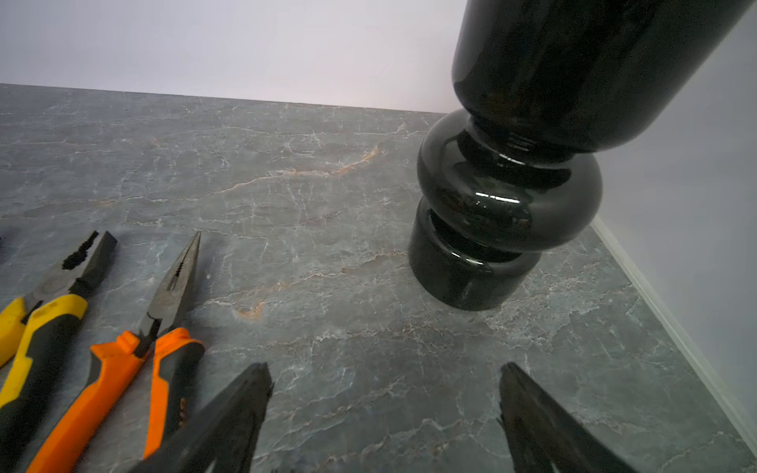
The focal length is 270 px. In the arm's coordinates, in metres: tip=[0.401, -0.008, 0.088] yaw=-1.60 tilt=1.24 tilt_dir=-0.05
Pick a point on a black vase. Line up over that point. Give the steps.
Black vase: at (504, 205)
Where the gripper would land: (374, 426)
Offset right in the picture: about 0.055 m
Offset up in the picture: about 0.064 m
Picture right, in the arm's axes = (cos(yaw), sin(yaw)) = (cos(-1.60), sin(-1.60)) = (-0.029, -1.000)
Picture up, in the arm's axes = (-sin(yaw), cos(yaw)) = (1.000, -0.029)
Move = offset right * picture right + offset up * picture up = 0.055 * (-0.029, -1.000) + 0.064 * (1.000, -0.029) = (0.062, -0.057) m
Goal = tip + move = (0.401, -0.008) + (0.062, -0.057) = (0.463, -0.065) m
Distance to move = sqrt(0.062^2 + (-0.057)^2) = 0.084 m
Lined up before moving (within 0.02 m)? 0.084 >= 0.02, so no
